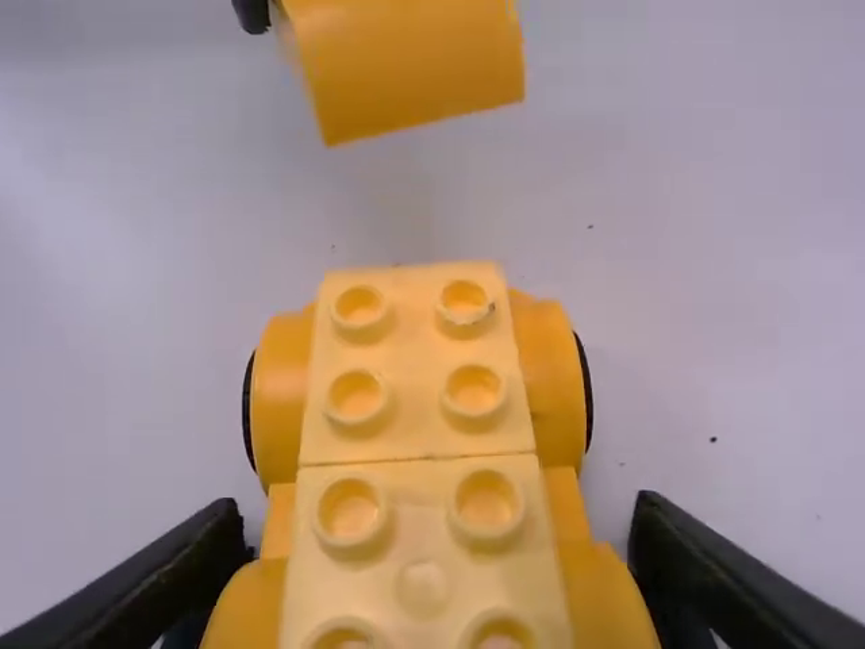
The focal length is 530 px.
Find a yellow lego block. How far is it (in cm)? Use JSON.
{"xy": [419, 555], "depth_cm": 6.4}
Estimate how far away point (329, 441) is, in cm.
7.3
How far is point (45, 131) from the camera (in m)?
0.205
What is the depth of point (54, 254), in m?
0.160
